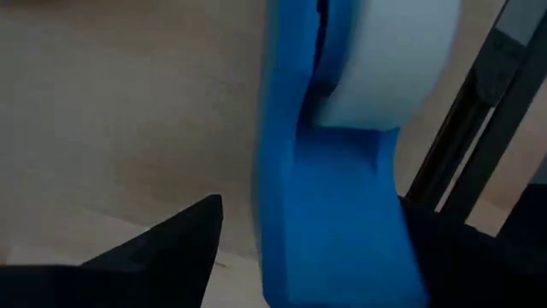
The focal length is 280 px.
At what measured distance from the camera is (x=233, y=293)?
28.3 cm

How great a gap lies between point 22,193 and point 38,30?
139 millimetres

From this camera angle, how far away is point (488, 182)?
0.276 meters

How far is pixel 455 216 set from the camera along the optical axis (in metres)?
0.278

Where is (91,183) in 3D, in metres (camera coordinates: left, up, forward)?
(0.164, -0.026, 0.246)

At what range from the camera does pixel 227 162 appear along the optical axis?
0.258 m

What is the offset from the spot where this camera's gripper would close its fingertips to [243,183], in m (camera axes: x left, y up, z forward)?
(0.041, -0.009, 0.154)

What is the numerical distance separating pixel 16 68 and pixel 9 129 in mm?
51

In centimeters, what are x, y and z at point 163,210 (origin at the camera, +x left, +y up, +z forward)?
(10.5, -5.2, 25.9)

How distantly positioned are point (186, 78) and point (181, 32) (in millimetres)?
37

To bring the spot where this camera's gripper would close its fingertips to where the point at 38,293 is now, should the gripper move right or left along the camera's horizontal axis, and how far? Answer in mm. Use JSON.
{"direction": "left", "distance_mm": 42}

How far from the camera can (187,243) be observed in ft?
0.241

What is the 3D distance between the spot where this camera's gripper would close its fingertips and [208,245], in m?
0.040

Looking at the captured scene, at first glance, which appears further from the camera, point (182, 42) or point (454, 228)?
point (182, 42)

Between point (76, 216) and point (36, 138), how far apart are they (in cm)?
7.6

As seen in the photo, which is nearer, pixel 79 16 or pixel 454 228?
pixel 454 228

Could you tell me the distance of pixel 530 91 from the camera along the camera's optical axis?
25.8cm

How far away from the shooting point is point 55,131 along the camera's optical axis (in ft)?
0.766

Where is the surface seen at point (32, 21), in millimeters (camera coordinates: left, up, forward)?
(191, 104, 215)

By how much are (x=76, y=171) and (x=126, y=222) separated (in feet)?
0.205

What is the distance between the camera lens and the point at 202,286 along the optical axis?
81 mm

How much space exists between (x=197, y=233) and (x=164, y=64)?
19.8cm

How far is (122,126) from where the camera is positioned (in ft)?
0.786

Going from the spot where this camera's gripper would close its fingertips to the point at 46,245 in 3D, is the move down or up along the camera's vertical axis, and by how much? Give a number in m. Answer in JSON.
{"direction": "down", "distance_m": 0.064}
